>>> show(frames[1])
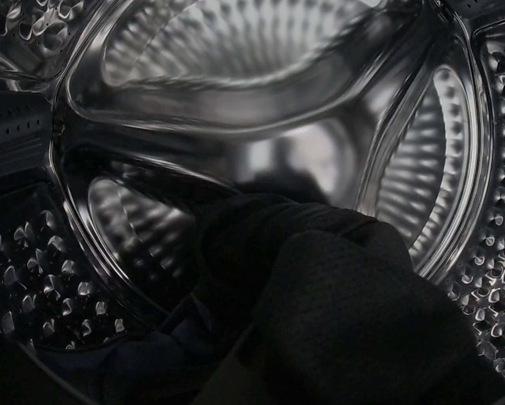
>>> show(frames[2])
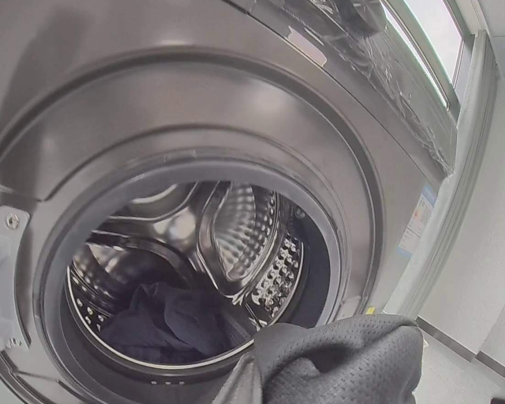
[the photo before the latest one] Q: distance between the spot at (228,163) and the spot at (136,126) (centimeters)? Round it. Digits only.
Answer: 8
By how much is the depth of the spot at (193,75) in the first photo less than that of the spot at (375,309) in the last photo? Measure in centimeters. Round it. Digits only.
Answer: 18
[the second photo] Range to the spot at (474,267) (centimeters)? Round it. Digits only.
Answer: 152
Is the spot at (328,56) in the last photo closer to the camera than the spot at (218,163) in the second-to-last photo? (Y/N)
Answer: N
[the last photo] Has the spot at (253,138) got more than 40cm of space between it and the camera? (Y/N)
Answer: N
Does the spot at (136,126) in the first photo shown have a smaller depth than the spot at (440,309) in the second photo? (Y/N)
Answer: Y
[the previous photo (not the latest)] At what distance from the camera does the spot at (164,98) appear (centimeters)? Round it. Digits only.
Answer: 15
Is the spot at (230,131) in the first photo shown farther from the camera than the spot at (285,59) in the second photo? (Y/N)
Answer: N
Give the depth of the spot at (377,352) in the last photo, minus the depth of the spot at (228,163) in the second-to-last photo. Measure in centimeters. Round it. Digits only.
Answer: -9
